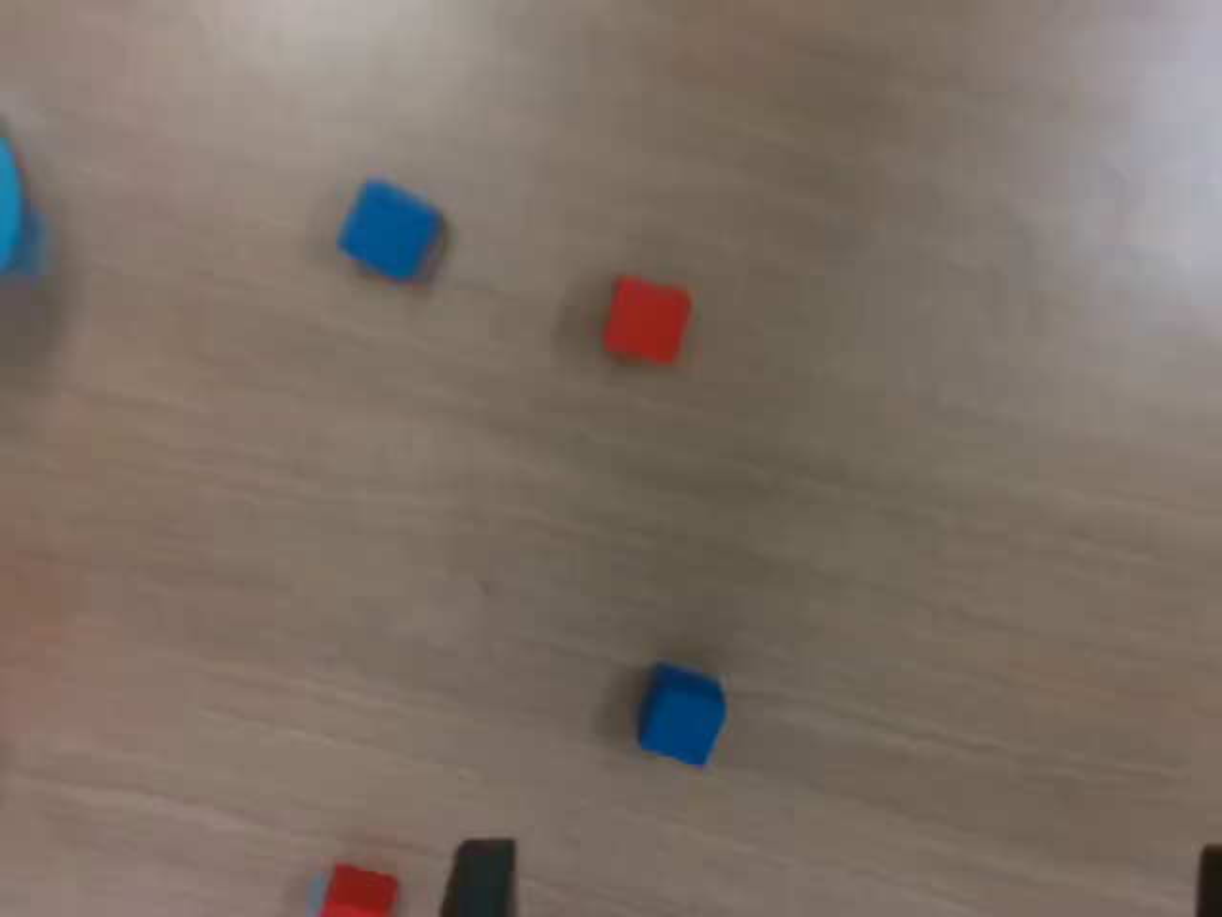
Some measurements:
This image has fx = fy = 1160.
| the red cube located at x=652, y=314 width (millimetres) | 25 |
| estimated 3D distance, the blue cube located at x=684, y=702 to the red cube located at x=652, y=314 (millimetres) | 140 |
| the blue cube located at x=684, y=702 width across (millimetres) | 29 |
